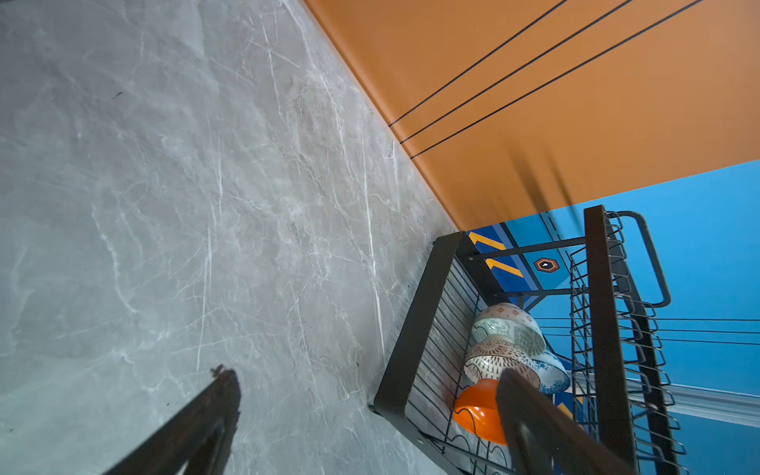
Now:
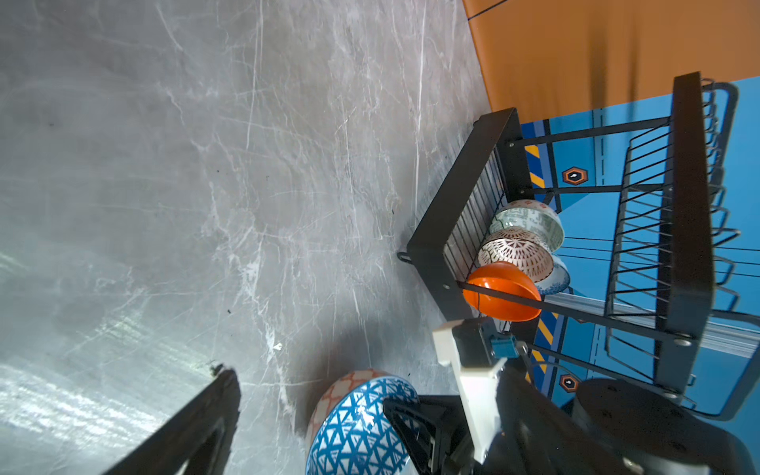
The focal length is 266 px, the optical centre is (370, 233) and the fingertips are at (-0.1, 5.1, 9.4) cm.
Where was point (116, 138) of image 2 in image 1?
[69, 416]
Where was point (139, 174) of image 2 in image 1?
[88, 441]
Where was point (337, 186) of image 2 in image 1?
[292, 365]
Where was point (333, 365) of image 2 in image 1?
out of view
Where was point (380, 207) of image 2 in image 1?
[343, 365]
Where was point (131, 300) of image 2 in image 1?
out of view
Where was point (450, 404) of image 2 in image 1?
out of view
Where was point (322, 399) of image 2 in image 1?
out of view
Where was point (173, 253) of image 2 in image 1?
out of view
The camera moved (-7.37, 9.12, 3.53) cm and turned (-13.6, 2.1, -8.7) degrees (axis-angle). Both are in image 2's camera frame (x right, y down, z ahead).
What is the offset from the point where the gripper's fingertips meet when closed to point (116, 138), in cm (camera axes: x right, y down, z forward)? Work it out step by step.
In image 1: (69, 416)
Lens distortion: small, but non-square pixels can throw off triangulation
Depth ≈ 15.5 cm
Right of the camera ≈ -14.8 cm
Down from the camera ≈ -5.2 cm
Offset = (right, down, depth) - fingertips = (-14.8, -5.2, 15.5) - (-0.1, 5.1, 9.4) = (-14.7, -10.3, 6.1) cm
Between the fingers? no
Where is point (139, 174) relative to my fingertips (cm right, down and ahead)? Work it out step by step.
In image 1: (88, 441)
Lens distortion: small, but non-square pixels can throw off triangulation
Depth ≈ 16.4 cm
Right of the camera ≈ -14.2 cm
Down from the camera ≈ -3.4 cm
Offset = (right, down, depth) - fingertips = (-14.2, -3.4, 16.4) - (-0.1, 5.1, 9.4) = (-14.1, -8.5, 7.0) cm
Between the fingers? no
